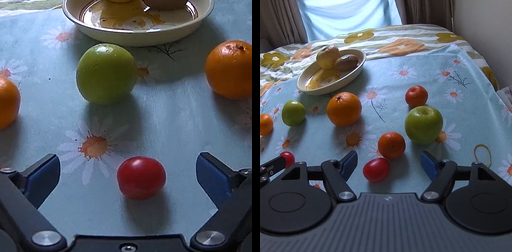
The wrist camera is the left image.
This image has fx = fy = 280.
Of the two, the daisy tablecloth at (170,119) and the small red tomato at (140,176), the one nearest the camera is the small red tomato.
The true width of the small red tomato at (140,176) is 34 mm.
